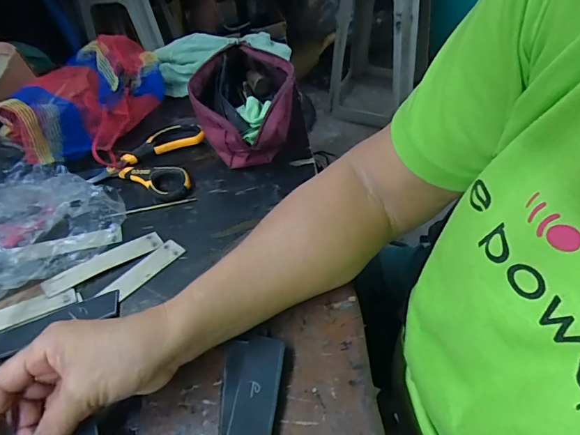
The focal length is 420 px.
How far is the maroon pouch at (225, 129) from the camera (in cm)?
54.5
